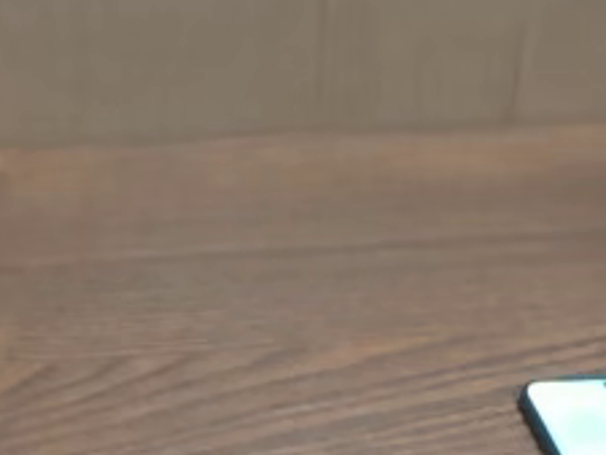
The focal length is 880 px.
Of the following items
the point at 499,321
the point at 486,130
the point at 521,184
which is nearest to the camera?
the point at 499,321

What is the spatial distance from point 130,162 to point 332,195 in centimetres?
13.8

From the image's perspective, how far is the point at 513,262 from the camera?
488 millimetres

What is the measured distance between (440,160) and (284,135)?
0.109 meters

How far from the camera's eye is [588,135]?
2.149ft

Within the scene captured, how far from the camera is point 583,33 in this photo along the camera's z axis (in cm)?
64.9

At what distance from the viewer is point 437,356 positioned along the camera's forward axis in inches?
16.10

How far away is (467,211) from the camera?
53.7 centimetres

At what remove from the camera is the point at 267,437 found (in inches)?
13.89

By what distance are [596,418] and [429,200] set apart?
0.691 feet

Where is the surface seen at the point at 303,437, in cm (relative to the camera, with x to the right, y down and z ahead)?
(-0.1, 8.5, 35.4)

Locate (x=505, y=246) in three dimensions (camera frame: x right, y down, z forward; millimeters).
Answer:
(111, 11, 503)

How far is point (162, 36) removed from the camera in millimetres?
583

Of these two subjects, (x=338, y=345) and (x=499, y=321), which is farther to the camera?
(x=499, y=321)

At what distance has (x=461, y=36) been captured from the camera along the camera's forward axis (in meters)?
0.629

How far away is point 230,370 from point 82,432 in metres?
0.074

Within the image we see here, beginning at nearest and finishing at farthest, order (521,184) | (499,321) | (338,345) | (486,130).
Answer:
(338,345), (499,321), (521,184), (486,130)

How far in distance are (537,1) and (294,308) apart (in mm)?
322

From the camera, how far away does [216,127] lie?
2.031 ft

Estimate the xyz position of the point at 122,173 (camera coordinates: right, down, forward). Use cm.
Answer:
(-11.8, -3.5, 56.0)

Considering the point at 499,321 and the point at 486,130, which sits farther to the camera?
the point at 486,130

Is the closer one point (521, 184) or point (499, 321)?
point (499, 321)

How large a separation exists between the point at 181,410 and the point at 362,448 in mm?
76
